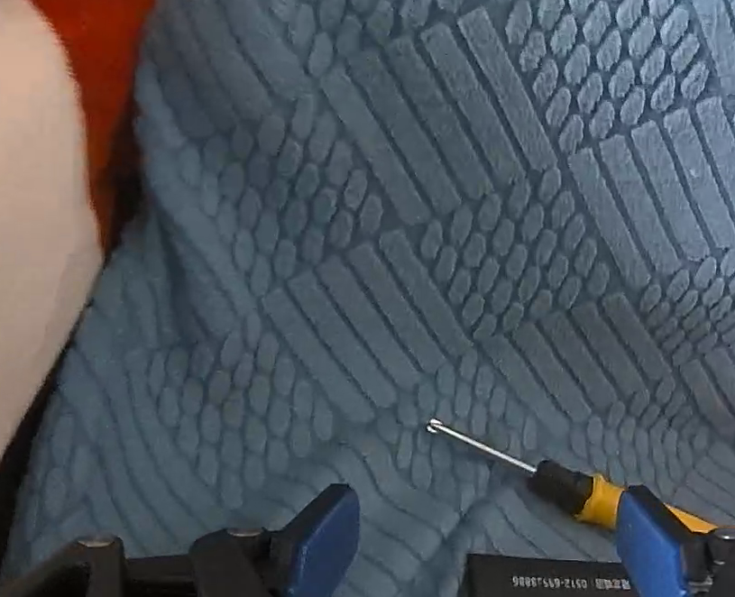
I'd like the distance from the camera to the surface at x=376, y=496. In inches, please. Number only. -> 9.1
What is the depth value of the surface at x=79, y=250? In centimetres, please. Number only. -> 20.1
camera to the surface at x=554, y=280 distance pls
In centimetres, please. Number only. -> 24.8
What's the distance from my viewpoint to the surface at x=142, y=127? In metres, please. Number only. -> 0.207
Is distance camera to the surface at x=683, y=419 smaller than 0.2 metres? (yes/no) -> no
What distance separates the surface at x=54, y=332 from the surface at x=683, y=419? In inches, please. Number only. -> 10.2
